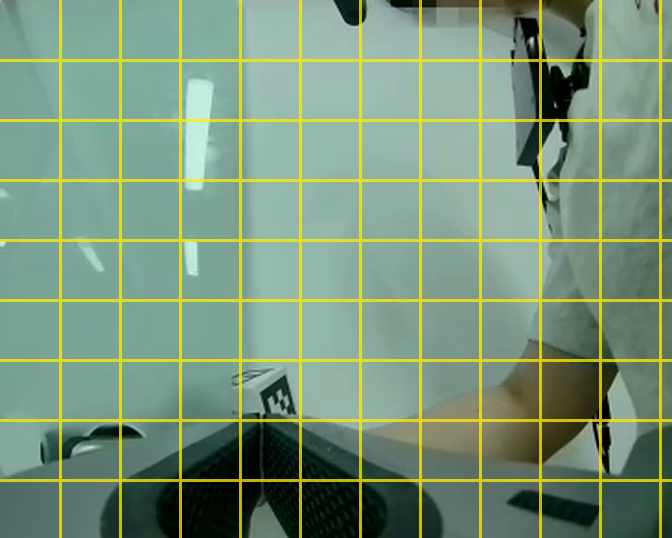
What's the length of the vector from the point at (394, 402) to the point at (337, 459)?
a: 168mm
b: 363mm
b: 363mm
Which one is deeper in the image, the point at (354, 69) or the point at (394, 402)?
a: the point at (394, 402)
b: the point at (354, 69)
b: the point at (354, 69)
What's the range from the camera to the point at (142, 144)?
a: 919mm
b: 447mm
b: 447mm
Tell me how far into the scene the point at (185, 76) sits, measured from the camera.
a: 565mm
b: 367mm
a: 565mm
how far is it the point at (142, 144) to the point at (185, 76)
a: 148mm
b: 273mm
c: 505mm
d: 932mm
b: 273mm
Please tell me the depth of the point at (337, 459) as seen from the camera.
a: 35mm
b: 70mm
b: 70mm
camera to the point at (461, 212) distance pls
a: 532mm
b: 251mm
a: 532mm
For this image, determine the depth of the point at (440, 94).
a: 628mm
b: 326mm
a: 628mm
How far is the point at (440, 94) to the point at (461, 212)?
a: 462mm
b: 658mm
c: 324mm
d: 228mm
c: 324mm
